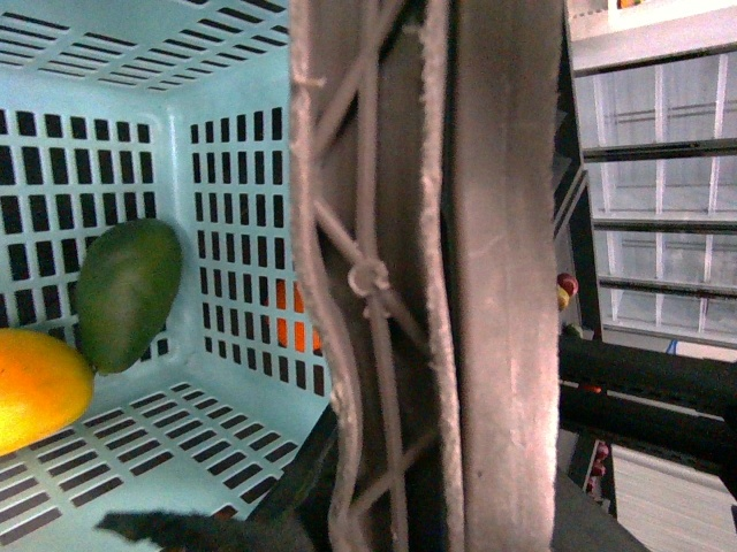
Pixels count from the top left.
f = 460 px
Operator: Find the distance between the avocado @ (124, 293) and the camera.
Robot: 27.5 centimeters
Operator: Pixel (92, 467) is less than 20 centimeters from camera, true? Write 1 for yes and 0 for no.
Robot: 0
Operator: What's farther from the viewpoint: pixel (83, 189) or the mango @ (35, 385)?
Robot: pixel (83, 189)
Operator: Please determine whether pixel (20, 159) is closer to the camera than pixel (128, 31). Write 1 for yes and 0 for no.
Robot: 0
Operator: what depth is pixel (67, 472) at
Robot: 25.3 centimeters
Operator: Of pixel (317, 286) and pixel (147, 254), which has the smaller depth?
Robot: pixel (317, 286)
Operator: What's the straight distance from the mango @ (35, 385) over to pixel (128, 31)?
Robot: 18.3 centimeters
